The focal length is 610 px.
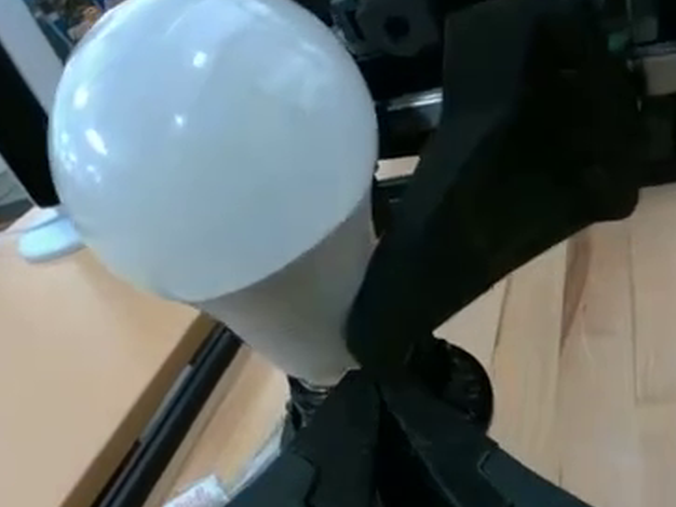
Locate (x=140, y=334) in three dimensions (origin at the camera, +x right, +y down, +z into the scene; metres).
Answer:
(-0.216, 0.089, 0.648)

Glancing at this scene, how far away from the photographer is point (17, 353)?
0.723 metres

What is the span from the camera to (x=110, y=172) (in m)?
0.093

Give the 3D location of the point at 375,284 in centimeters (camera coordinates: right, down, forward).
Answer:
(0.7, 0.6, 11.5)

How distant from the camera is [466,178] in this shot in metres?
0.122

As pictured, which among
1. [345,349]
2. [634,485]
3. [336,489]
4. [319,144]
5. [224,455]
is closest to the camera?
[336,489]

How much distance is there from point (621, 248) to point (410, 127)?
365mm

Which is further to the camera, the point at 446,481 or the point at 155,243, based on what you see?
the point at 155,243

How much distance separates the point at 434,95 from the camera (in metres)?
0.176

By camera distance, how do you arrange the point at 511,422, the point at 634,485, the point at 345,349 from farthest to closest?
the point at 511,422 → the point at 634,485 → the point at 345,349

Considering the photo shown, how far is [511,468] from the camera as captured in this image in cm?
6.8

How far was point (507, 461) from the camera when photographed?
6.9 cm

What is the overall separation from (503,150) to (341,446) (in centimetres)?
7.7

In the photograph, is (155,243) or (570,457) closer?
(155,243)

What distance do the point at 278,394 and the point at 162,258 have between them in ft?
1.350

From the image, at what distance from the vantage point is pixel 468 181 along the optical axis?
0.402 ft

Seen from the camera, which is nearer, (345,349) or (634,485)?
(345,349)

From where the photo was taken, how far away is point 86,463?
0.494 meters

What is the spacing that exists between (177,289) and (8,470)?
0.545 meters

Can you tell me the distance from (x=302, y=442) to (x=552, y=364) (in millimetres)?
371

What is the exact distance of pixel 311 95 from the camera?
0.095 meters

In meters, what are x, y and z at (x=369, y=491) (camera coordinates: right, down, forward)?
(0.003, 0.025, 0.063)

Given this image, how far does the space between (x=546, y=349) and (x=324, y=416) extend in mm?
374
